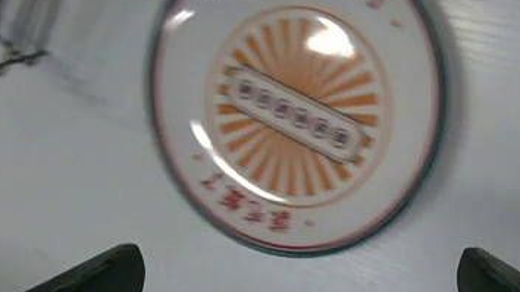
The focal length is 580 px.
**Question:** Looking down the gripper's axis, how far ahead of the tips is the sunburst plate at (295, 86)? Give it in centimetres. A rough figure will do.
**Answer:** 16 cm more.

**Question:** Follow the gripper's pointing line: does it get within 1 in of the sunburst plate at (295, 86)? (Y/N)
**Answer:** N

